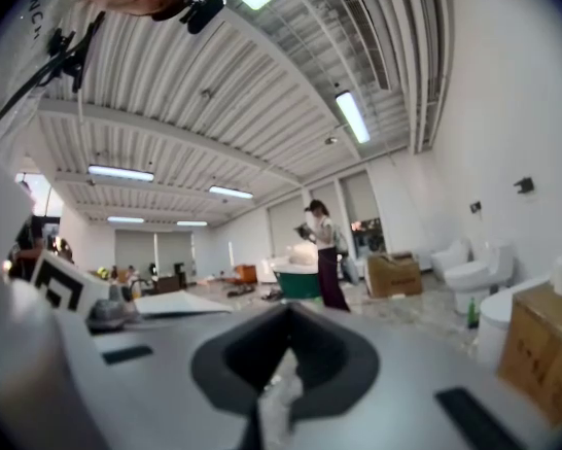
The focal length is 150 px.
(1) Is the point at <369, 277> further away from the camera than the point at <356, 230>? (Y/N)
Solution: N.
(2) Which one is closer up, the point at <213, 243> or the point at <350, 162>?
Solution: The point at <350, 162>.
(3) The point at <411, 194> is how far from the camera?
Solution: 8.6 ft.
(4) Please tell me whether the point at <247, 149> or the point at <209, 134> is farther from the camera.
Solution: The point at <247, 149>.
(5) What is the distance between the point at <247, 149> and the point at <356, 230>, measured point to point?
Solution: 10.0 ft.
